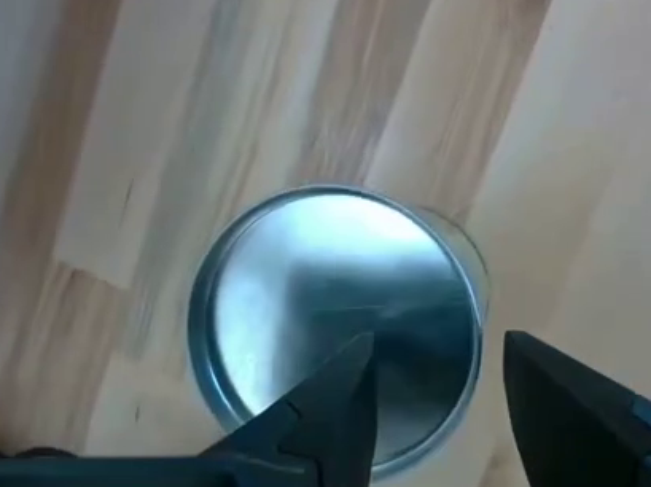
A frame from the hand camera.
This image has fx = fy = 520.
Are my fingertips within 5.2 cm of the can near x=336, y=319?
yes
